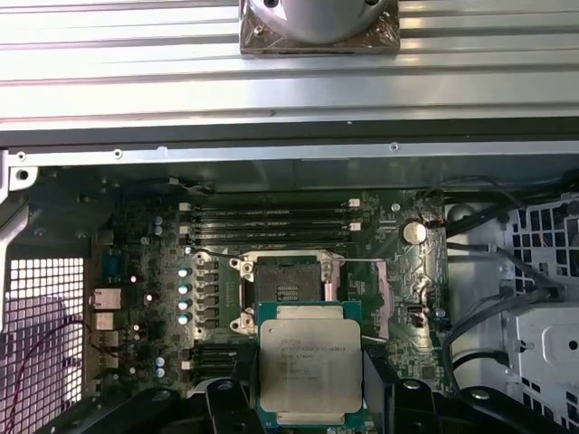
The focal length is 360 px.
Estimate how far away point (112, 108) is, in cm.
35.7
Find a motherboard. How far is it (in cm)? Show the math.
Position in the image: (194, 261)
Opposite edges: (96, 295), (447, 288)
Apparent size = sqrt((447 - 96)^2 + (295 - 288)^2) = 351 px
Physical size: about 30.0 cm
Depth = focal length * physical size / apparent size = 360 * 30.0 / 351 = 30.8 cm
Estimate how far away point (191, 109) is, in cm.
35.7
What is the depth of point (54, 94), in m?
0.36
